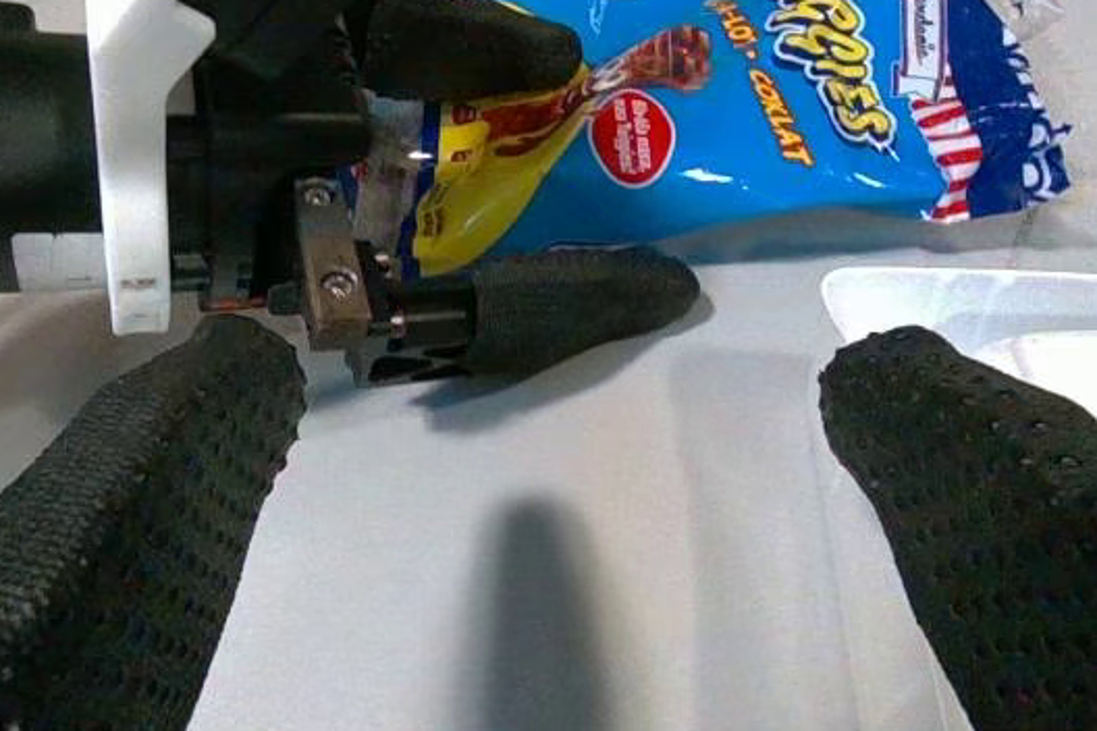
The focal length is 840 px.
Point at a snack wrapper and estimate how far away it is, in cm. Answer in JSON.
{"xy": [838, 69], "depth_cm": 18.0}
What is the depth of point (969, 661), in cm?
7.5
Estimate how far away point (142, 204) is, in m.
0.136
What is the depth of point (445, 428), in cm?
17.3
